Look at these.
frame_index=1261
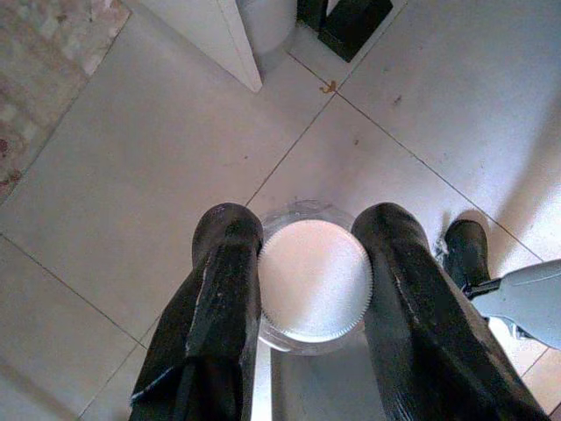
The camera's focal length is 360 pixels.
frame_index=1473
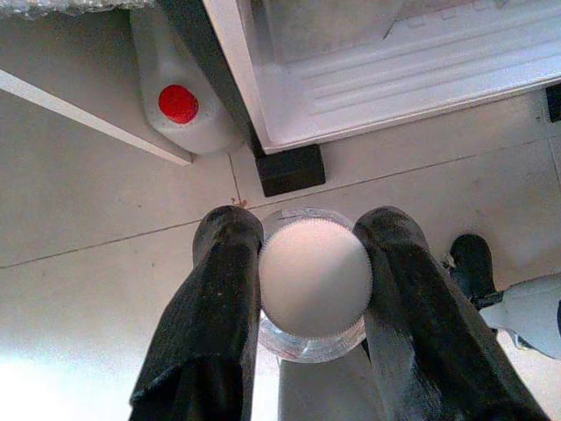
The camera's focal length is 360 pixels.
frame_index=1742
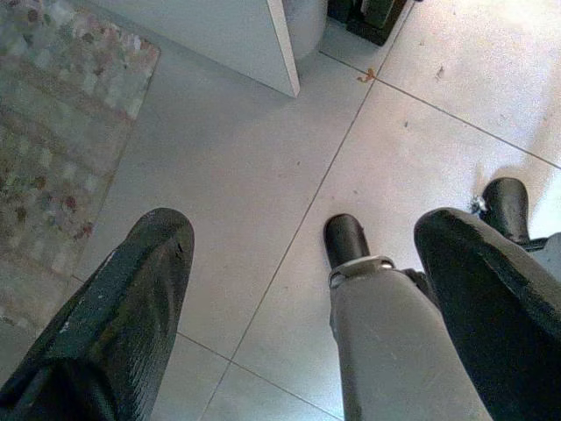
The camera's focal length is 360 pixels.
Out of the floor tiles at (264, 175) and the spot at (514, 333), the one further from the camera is the floor tiles at (264, 175).
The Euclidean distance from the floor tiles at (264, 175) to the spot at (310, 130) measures 11.3 cm.
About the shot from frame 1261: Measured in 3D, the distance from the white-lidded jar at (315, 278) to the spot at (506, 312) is 43.3 cm.
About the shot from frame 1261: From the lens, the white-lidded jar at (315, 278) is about 8.4 cm away.
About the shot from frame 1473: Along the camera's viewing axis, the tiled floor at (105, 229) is 65.4 cm out.
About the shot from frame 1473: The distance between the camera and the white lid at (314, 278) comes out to 8.3 cm.
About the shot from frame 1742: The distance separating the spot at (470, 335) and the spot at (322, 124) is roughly 55.3 cm.
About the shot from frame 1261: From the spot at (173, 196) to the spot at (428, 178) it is 44.8 cm.
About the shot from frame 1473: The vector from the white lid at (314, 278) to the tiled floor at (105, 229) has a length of 66.4 cm.
